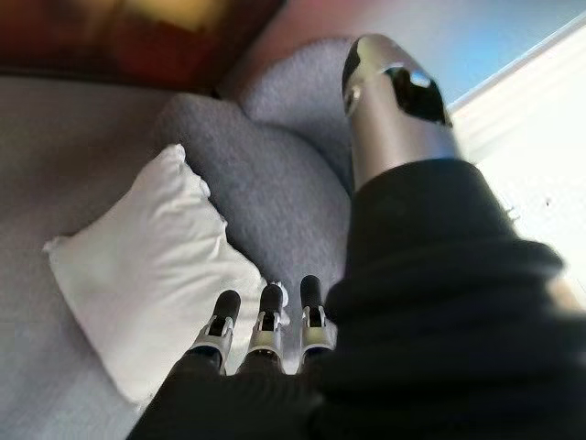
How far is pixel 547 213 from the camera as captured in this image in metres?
1.602

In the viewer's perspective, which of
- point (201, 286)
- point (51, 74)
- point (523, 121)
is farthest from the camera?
point (523, 121)

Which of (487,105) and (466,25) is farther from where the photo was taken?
(487,105)

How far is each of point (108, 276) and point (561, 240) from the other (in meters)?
2.194

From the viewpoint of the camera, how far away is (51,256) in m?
0.572

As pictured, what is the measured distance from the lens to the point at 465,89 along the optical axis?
0.988 m

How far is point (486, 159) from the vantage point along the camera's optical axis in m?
1.624

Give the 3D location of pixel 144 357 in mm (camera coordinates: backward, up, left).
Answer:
(-501, -233, 262)

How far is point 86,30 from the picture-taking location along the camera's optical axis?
76.7 cm

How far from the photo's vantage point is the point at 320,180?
0.849m

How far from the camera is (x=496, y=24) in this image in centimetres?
88.6

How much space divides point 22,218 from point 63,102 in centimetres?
39.7

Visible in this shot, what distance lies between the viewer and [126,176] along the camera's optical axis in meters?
0.813

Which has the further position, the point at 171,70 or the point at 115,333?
the point at 171,70

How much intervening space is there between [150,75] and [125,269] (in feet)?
2.911

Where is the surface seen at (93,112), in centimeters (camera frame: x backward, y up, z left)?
(-84.6, 34.2, 59.5)

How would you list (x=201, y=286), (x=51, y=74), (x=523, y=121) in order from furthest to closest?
(x=523, y=121)
(x=51, y=74)
(x=201, y=286)

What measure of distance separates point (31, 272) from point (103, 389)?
0.891 ft

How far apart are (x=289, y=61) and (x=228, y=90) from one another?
2.642ft

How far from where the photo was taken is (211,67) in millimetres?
1226

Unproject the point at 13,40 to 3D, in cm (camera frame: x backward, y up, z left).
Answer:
(-66.6, 45.0, 67.7)

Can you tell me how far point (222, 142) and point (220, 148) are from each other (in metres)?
0.017

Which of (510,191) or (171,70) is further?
(510,191)
